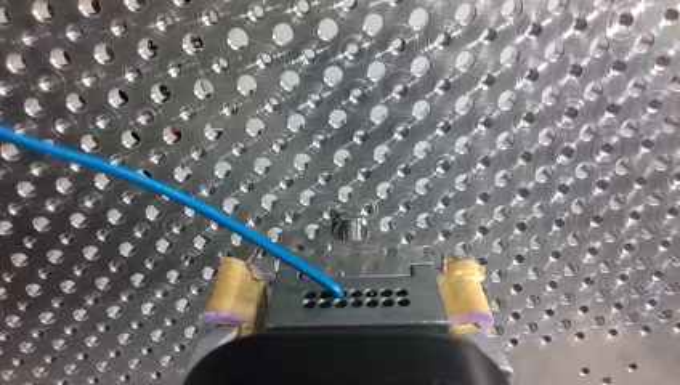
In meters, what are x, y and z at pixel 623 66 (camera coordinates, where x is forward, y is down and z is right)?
(0.221, -0.064, 0.128)

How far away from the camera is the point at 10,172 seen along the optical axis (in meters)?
0.239

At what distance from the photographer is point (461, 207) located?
0.252m

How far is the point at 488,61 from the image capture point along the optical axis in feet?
0.718

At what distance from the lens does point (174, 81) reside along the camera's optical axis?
220 millimetres

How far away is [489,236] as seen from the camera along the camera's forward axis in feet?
0.853

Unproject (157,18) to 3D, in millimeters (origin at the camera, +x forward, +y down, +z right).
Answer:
(208, -81, -79)

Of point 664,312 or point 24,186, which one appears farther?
point 664,312

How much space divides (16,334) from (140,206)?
0.122m

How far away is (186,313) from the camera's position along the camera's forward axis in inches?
11.02

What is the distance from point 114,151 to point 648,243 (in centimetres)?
28.2

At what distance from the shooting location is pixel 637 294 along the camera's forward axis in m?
0.279

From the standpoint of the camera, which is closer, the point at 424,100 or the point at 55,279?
the point at 424,100

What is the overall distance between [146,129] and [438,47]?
14.1 cm

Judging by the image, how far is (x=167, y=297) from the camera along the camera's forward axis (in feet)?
0.900

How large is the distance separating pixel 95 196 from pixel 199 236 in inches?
2.20

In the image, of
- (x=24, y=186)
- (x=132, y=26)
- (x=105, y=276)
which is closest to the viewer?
(x=132, y=26)

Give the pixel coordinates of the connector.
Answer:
[353,308]
